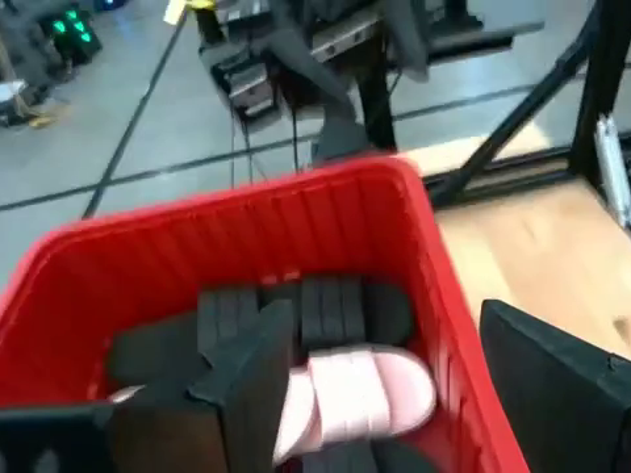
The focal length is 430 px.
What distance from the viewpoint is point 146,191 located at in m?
2.528

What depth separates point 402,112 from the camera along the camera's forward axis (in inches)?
102.44

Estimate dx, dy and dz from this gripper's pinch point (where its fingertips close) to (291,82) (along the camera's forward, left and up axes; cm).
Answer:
(17.8, 3.4, 12.3)

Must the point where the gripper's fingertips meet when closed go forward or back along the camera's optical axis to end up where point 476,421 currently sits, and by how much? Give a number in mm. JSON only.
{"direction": "forward", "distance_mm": 163}

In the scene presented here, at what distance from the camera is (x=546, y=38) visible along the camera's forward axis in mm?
2879

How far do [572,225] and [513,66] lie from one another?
256.1 cm

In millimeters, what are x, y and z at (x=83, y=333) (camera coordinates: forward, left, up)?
(516, 271, -113)

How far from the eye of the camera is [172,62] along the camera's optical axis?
387.7 centimetres

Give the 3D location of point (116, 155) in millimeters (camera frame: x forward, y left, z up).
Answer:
(2910, 1309, 534)

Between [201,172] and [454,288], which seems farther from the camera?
[201,172]

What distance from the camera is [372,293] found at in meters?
0.539

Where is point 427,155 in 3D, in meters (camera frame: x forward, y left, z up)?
(0.769, -0.207, 0.148)

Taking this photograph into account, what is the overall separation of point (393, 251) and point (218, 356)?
455mm

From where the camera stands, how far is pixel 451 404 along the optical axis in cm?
35.9

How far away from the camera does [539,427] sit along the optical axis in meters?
0.075

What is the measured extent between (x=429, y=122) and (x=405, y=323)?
218.4 cm

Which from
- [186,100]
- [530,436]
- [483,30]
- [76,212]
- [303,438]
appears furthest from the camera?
[186,100]

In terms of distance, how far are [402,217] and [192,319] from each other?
288 mm

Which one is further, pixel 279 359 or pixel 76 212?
pixel 76 212

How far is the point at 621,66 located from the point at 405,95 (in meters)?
2.317

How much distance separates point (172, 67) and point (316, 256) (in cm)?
378.8

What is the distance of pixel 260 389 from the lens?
7.5 cm

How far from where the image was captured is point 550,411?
2.80 inches

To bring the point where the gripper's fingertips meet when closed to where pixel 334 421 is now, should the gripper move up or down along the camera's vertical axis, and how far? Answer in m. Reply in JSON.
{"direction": "down", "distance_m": 0.161}

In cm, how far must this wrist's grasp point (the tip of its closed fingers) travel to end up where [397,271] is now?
43.1

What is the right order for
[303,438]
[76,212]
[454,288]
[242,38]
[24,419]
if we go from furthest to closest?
[76,212], [303,438], [454,288], [242,38], [24,419]
